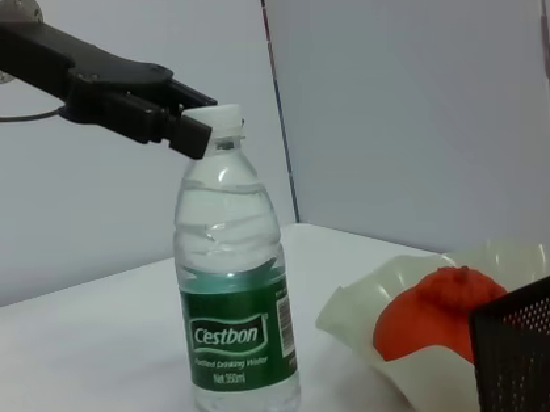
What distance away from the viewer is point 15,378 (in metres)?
0.620

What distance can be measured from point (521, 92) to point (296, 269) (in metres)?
0.275

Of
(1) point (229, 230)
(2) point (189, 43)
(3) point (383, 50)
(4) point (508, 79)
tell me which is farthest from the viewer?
(2) point (189, 43)

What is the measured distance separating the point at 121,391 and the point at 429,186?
0.356 m

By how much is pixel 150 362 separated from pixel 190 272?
0.209 m

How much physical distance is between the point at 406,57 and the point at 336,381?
340mm

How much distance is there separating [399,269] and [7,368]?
0.328 metres

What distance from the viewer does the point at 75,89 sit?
1.403ft

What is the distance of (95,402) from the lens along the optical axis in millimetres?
555

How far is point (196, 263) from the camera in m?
0.423

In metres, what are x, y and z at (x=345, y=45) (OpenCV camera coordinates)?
(0.072, -0.164, 0.813)

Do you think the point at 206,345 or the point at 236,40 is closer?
the point at 206,345

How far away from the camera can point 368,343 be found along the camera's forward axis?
49.4 centimetres

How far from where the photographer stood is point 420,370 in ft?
1.369

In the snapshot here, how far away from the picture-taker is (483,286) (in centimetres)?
47.7

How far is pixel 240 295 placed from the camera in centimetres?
42.0

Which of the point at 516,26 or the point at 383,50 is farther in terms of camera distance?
the point at 383,50

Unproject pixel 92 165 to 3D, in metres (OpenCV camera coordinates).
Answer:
(-0.200, -0.044, 0.864)

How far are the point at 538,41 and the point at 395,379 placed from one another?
0.310 metres

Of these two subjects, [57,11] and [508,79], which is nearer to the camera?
[508,79]

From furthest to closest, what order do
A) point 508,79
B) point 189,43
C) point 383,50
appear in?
point 189,43
point 383,50
point 508,79

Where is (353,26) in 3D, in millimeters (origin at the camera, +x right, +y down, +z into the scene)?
(78, -179, 795)

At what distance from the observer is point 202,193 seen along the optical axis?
424 mm
